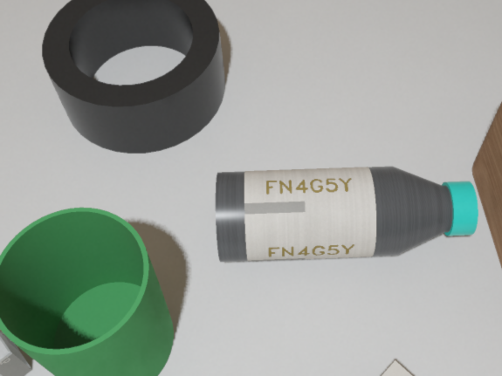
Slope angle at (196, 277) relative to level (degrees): 0
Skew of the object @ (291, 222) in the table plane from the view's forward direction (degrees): 87
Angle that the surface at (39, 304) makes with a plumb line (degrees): 1
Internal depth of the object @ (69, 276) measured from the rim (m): 0.078
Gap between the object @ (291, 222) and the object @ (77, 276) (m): 0.034
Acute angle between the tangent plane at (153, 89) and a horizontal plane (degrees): 0
